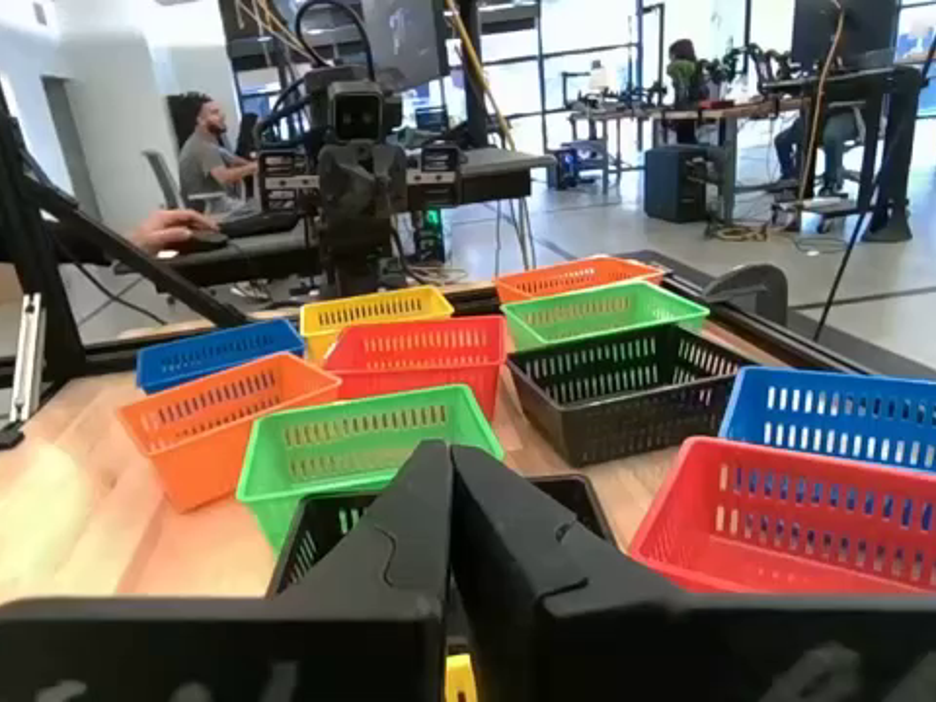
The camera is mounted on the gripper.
Is the black basket @ 660,402 leftward or rightward of the gripper?
Options: right | left
Answer: right
How far away from the fingertips is the red basket @ 773,519?
Options: 30.1 centimeters | 66.2 centimeters
Answer: 30.1 centimeters
Give the depth of the black basket @ 660,402 relative to the camera.
Options: 19.6 centimeters | 29.3 centimeters | 65.4 centimeters | 43.8 centimeters
Answer: 43.8 centimeters
